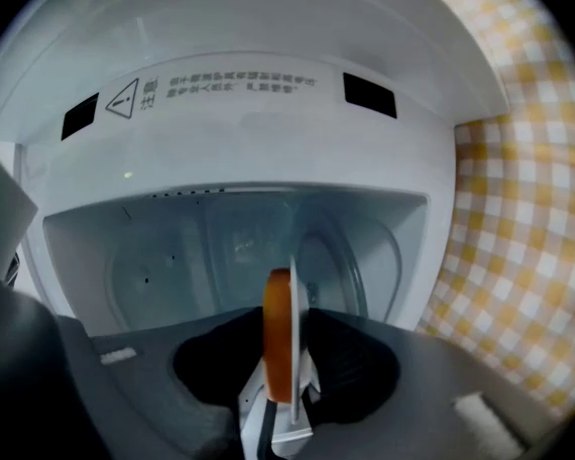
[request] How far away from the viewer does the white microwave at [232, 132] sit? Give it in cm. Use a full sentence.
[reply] Looking through the camera, the white microwave at [232, 132] is about 3.3 centimeters away.
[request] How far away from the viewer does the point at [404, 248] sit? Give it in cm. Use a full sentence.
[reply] Looking through the camera, the point at [404, 248] is about 7.4 centimeters away.
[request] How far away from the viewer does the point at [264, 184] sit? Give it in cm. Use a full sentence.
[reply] Looking through the camera, the point at [264, 184] is about 3.8 centimeters away.
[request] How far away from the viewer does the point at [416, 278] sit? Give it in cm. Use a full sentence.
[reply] Looking through the camera, the point at [416, 278] is about 6.7 centimeters away.
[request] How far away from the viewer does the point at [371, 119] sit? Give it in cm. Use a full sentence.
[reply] Looking through the camera, the point at [371, 119] is about 4.0 centimeters away.
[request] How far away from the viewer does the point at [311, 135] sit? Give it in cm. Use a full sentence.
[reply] Looking through the camera, the point at [311, 135] is about 3.8 centimeters away.
